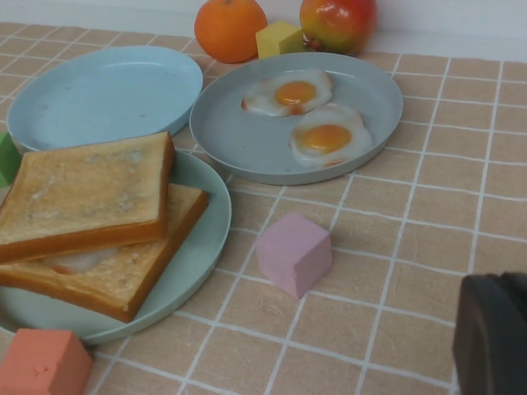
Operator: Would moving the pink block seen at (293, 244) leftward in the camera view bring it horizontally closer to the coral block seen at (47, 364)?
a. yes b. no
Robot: a.
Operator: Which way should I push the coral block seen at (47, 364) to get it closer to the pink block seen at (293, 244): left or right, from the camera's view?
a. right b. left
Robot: a.
